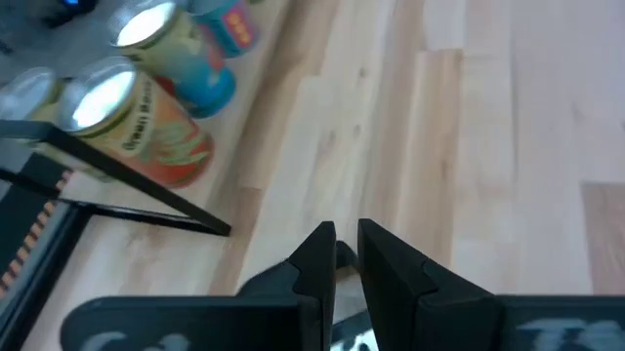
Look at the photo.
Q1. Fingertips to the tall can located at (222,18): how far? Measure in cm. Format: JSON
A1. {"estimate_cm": 29.9}

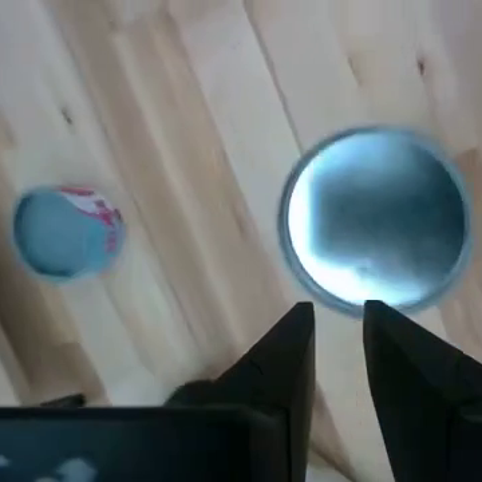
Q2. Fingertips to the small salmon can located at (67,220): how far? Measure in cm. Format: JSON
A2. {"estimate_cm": 23.7}

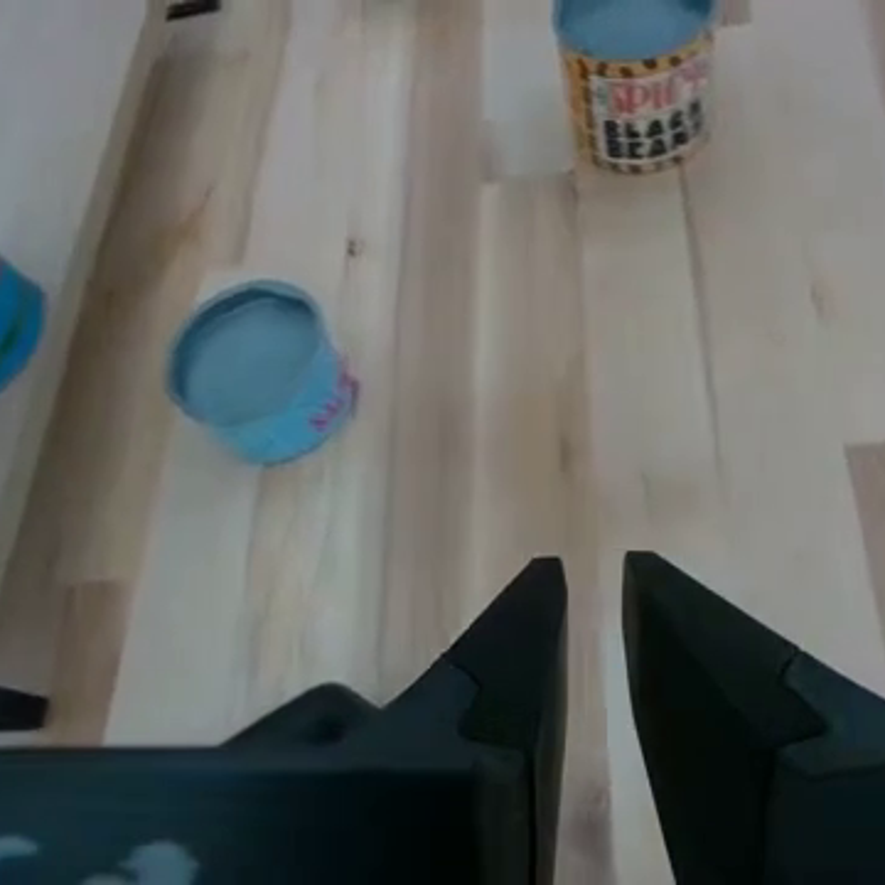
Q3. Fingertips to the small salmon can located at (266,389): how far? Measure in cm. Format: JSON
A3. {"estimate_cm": 22.5}

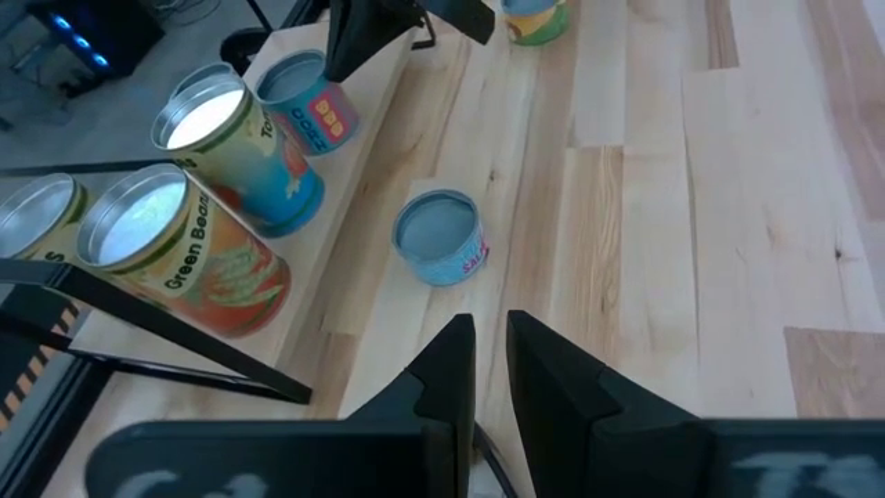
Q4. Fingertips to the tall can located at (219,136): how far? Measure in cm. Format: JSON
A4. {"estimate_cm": 23.6}

